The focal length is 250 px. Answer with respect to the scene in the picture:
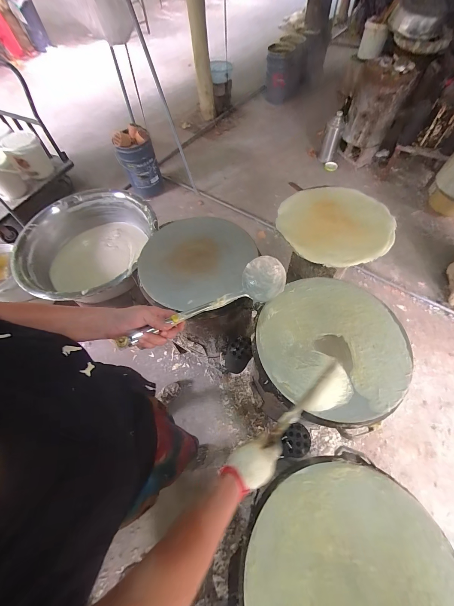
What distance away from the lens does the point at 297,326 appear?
0.668 metres

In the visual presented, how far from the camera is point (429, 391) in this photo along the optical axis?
4.469 feet

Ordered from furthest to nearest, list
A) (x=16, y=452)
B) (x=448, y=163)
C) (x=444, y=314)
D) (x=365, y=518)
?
1. (x=448, y=163)
2. (x=444, y=314)
3. (x=365, y=518)
4. (x=16, y=452)

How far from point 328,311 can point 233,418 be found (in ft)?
2.889

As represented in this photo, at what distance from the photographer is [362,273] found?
70.64 inches

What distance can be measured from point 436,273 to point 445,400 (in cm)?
98.0

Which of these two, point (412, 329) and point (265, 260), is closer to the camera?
point (265, 260)

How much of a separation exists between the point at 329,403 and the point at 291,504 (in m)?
0.218

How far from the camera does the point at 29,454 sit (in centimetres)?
41.4

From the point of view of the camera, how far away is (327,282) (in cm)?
73.3

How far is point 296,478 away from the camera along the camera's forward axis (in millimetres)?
523

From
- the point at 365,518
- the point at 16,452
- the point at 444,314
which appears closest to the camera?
the point at 16,452

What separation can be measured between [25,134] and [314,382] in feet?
8.534

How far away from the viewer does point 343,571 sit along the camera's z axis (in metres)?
0.450

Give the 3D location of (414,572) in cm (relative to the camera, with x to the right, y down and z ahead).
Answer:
(33.8, 48.4, 44.6)

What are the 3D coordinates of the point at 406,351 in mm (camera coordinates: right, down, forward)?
(458, 123, 632)

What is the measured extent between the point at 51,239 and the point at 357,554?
1.355 meters

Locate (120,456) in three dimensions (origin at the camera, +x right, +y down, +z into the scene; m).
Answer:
(-0.193, 0.277, 0.448)

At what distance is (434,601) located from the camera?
0.428 m

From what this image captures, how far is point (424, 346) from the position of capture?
1512mm

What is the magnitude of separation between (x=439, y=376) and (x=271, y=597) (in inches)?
57.94

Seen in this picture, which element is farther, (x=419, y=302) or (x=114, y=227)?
(x=419, y=302)

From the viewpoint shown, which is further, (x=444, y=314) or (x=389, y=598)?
(x=444, y=314)
